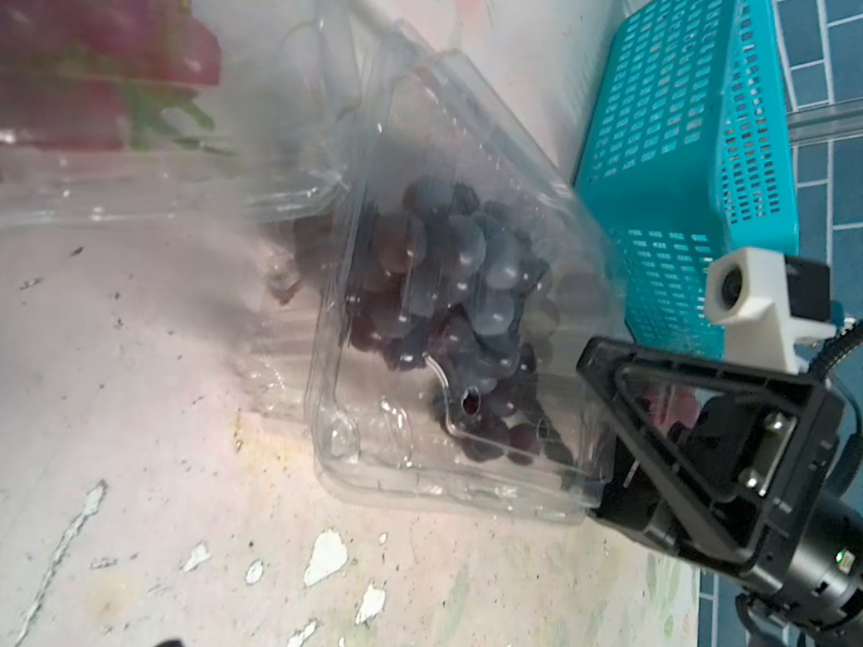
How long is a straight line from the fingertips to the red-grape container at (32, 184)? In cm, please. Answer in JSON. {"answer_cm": 14.8}
